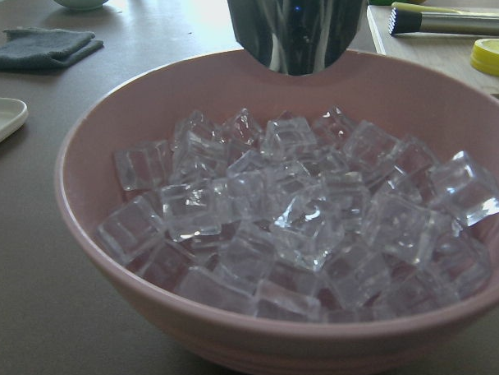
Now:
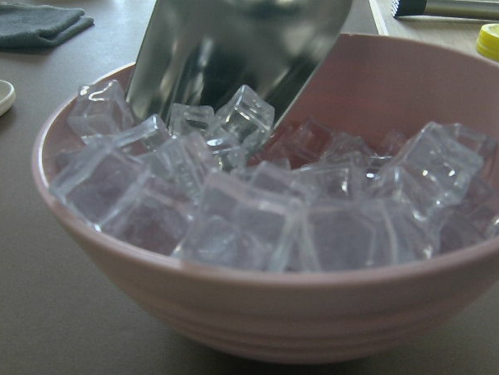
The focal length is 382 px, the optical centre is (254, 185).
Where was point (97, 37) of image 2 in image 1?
[106, 58]
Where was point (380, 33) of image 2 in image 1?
[377, 50]
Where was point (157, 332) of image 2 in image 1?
[155, 332]
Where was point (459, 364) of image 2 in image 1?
[444, 363]
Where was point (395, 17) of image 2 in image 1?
[392, 34]
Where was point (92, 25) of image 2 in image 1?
[102, 47]
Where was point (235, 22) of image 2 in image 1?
moved
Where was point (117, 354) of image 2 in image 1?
[117, 353]
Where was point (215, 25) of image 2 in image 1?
moved
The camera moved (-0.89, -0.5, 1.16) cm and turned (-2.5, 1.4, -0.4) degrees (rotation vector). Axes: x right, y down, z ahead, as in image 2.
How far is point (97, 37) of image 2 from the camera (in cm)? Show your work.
In image 1: (106, 58)
Lens distortion: small
Corrected for the turn = (106, 58) rotated by (2.5, -1.4, 0.4) degrees = (94, 37)
Shift in x = 94 - 97 = -3 px, too small to triangulate
Depth by eye ≈ 47.8 cm
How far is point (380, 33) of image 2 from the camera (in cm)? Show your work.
In image 1: (377, 50)
Lens distortion: small
Corrected for the turn = (377, 50) rotated by (2.5, -1.4, 0.4) degrees = (370, 33)
Shift in x = 370 - 380 = -10 px
Pixels from centre = 370 - 254 = 116 px
Depth = (focal length × move right - pixels from centre × move ahead) / shift = (382 × (-0.89) - 116 × 1.16) / (-10) = (-339.98 - 134.56) / (-10) = -474.54 / (-10) = 47.5 cm
